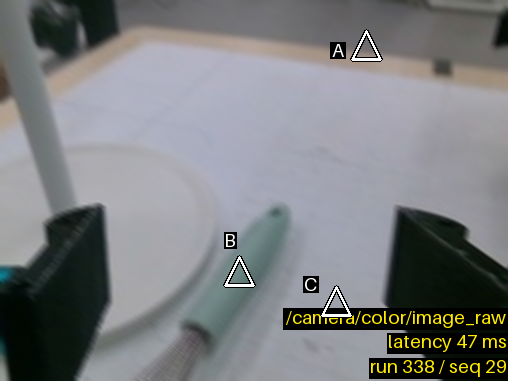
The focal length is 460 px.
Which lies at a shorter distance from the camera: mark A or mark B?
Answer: Depth-wise, of mark A and mark B, the nearer is mark B.
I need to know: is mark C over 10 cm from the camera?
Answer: yes
